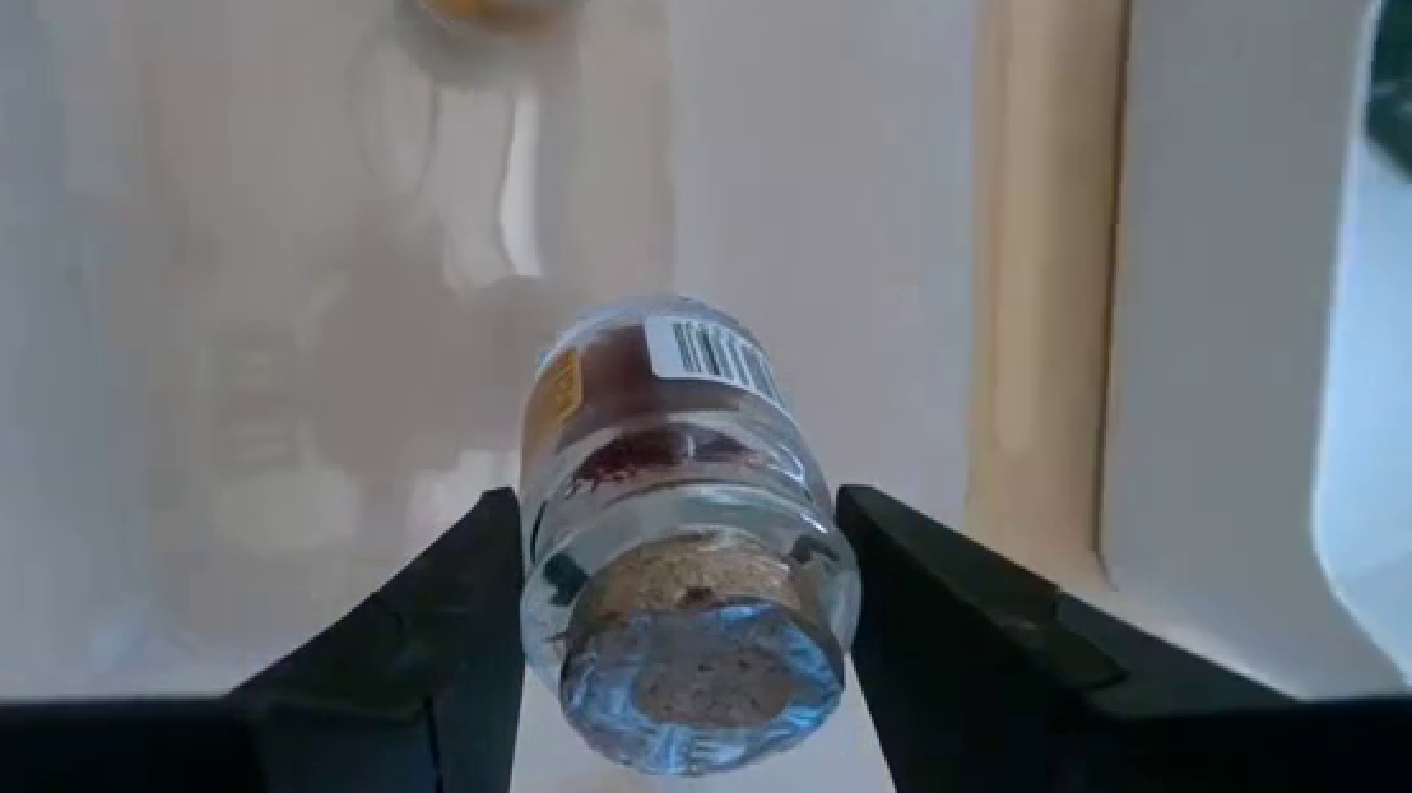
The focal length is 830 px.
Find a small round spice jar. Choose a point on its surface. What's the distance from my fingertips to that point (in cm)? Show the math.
Where the fingertips would meet: at (675, 540), depth: about 10.9 cm
Small round spice jar: at (694, 585), depth: about 7.6 cm
Forward = object depth - fingertip depth = 7.6 - 10.9 = -3.3 cm
Right of the fingertips: about -0.1 cm
Down from the fingertips: about -0.1 cm
Total distance = sqrt(forward^2 + right^2 + down^2) = sqrt((-3.3)^2 + (-0.1)^2 + (-0.1)^2) = 3.3 cm
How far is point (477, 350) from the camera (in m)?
0.18
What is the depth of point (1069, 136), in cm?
20.9
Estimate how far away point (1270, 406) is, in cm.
17.6
